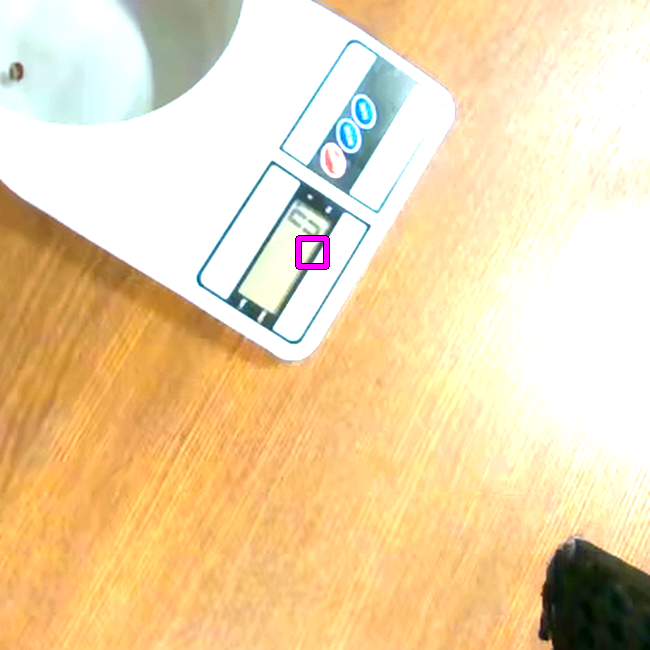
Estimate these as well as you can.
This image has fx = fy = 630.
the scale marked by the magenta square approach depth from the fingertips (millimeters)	207
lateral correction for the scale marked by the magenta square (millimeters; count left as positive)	-22
